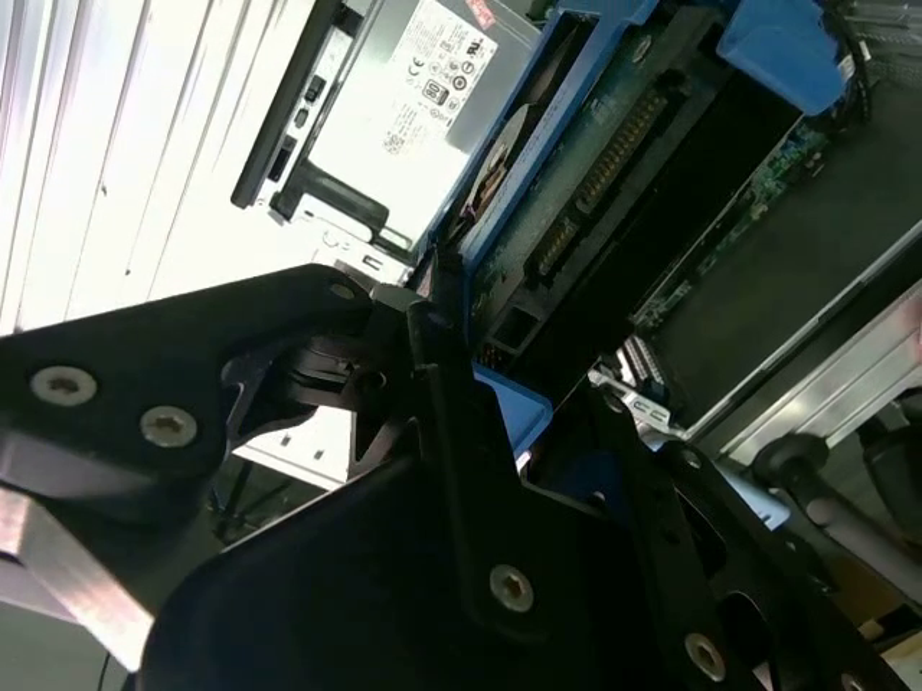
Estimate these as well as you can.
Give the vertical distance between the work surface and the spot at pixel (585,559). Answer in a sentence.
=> Relative to the work surface, the height of the spot at pixel (585,559) is 42.2 centimeters.
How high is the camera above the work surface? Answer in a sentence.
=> The camera is 47.3 centimeters above the work surface.
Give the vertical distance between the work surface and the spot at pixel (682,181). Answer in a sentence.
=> Measured up from the work surface, the spot at pixel (682,181) is at 37.2 centimeters.
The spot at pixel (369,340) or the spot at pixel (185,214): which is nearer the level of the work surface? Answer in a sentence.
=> The one that's lower is the spot at pixel (185,214).
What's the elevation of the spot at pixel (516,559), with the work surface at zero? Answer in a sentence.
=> The spot at pixel (516,559) is 43.0 centimeters above the work surface.
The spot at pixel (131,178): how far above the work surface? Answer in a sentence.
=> The spot at pixel (131,178) is 0.0 centimeters above the work surface.
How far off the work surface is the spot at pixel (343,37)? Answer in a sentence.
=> Measured up from the work surface, the spot at pixel (343,37) is at 17.0 centimeters.
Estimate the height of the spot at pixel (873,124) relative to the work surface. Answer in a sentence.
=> The spot at pixel (873,124) is 4.8 centimeters above the work surface.
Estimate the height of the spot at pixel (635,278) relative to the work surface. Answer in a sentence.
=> Relative to the work surface, the height of the spot at pixel (635,278) is 37.3 centimeters.
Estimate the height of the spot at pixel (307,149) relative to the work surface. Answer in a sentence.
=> Measured up from the work surface, the spot at pixel (307,149) is at 16.4 centimeters.
